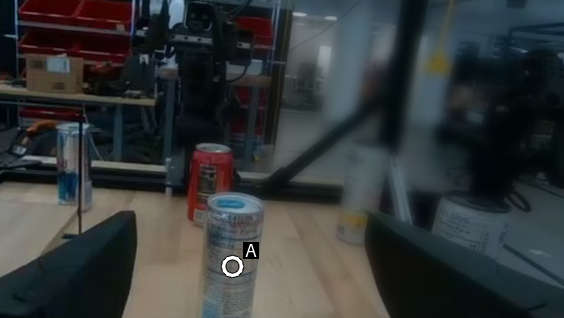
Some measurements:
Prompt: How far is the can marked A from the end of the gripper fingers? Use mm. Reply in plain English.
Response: From the end effector fingertips to the can marked A it is 249 mm.

